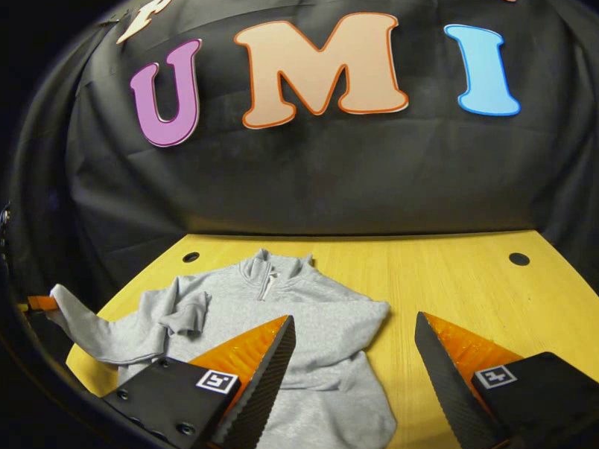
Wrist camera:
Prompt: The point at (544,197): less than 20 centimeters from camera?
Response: Nope.

